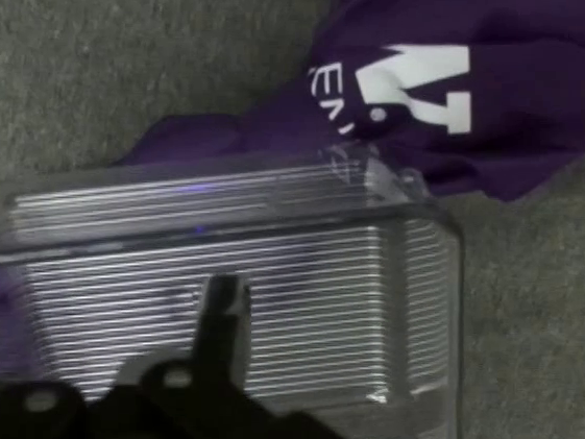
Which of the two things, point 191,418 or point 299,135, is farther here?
point 299,135

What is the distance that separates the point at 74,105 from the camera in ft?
0.858

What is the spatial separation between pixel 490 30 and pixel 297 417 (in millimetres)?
124

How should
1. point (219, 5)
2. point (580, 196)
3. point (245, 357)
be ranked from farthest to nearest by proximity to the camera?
point (580, 196) → point (219, 5) → point (245, 357)

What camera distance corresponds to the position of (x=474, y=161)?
0.205 m

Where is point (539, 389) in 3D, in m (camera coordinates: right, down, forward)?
(0.099, 0.068, 0.302)

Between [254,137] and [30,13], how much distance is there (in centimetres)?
8.9

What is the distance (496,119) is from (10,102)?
0.529 feet

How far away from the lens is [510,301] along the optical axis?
289 millimetres

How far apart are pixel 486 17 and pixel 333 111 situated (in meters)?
0.049

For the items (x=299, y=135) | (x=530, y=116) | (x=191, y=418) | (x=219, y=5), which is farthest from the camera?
(x=219, y=5)

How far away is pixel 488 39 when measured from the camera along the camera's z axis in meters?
0.188

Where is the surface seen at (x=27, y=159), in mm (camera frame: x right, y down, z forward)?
(-91, -21, 268)

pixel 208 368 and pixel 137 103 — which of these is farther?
pixel 137 103

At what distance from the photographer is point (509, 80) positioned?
0.191 meters

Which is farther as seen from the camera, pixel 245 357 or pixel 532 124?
pixel 532 124

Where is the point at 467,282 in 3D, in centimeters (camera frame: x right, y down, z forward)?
(6.6, 2.4, 28.5)

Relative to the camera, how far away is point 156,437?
0.111 metres

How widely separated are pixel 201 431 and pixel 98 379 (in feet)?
0.490

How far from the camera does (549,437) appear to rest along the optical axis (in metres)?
0.310

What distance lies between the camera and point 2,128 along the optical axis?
26.4cm

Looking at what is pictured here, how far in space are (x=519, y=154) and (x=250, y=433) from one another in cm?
13.6

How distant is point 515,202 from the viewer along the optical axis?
0.275m
